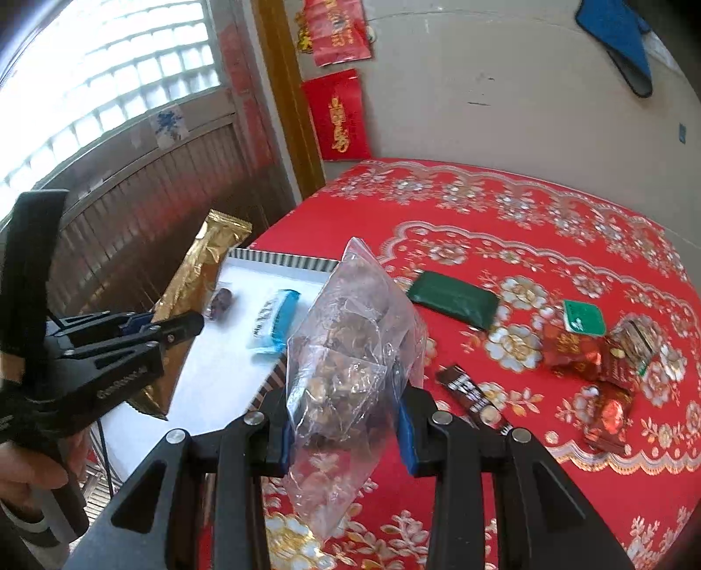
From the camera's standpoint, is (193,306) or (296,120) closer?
(193,306)

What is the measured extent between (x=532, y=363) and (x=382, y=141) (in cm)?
62.6

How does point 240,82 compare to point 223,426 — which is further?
point 240,82

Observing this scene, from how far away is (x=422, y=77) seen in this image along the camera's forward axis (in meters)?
0.45

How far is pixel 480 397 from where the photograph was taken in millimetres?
183

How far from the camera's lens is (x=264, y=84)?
1.693 ft

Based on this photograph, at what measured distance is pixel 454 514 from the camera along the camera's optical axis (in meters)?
0.04

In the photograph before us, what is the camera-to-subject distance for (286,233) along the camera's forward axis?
1.405 feet

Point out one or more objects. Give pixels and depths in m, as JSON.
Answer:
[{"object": "red floral tablecloth", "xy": [525, 219], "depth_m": 0.356}, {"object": "dark green pouch", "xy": [454, 298], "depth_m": 0.259}, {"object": "brown sachet", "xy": [472, 394], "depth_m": 0.186}]

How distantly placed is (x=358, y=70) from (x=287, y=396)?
71.8 centimetres

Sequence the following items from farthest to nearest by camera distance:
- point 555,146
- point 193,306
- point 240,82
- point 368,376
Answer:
1. point 240,82
2. point 555,146
3. point 193,306
4. point 368,376

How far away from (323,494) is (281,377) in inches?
5.31

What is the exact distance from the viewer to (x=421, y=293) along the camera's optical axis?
27.4 centimetres

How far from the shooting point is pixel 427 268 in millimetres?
312

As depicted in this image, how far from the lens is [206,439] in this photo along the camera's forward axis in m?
0.07

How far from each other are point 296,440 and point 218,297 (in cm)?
26.1

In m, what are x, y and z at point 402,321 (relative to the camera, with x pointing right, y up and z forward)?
(0.026, -0.012, 0.124)

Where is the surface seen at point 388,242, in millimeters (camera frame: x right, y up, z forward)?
(56, 73, 360)
